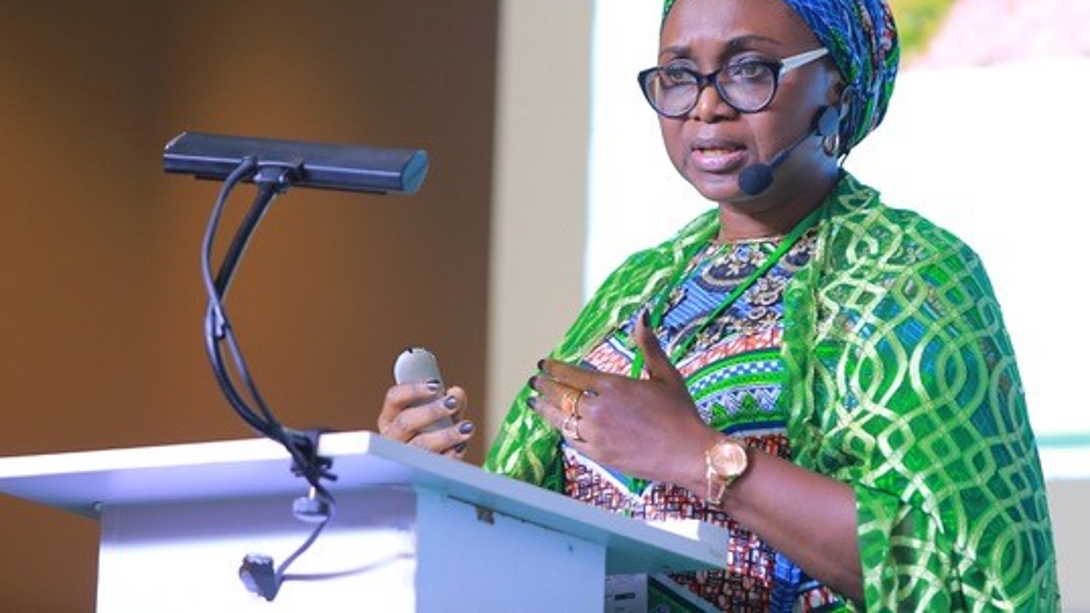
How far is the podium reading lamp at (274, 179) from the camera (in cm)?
447.1
